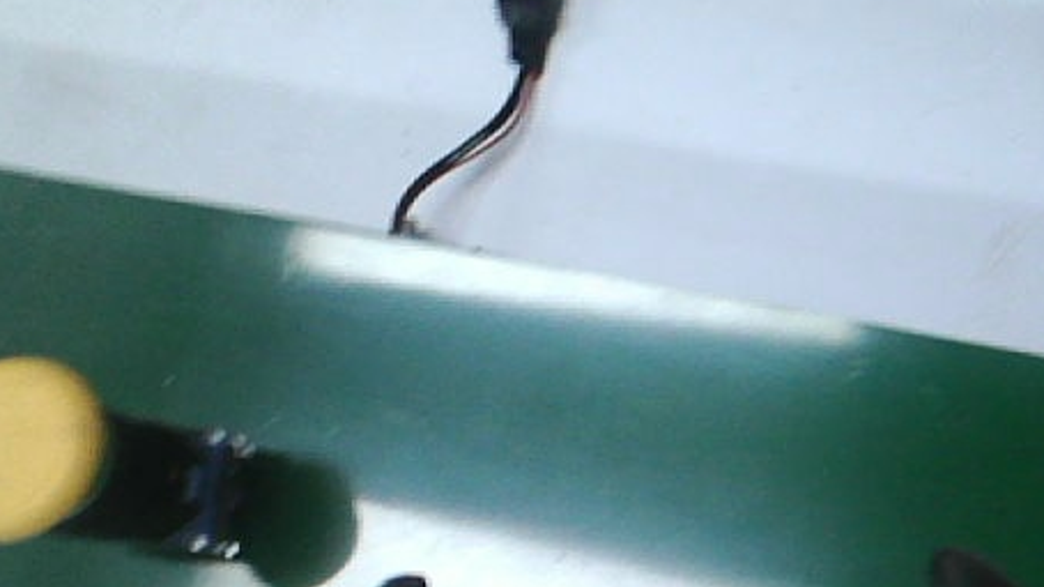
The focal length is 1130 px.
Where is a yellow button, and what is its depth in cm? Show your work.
Pixel: (24, 427)
Opposite edges: (24, 357), (24, 537)
Apparent size = 537 - 357 = 180 px
Physical size ≈ 3.4 cm
Depth = focal length * physical size / apparent size = 1130 * 3.4 / 180 = 21.3 cm
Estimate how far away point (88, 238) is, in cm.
31.8
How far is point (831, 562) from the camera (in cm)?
27.5
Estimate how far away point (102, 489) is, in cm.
21.8
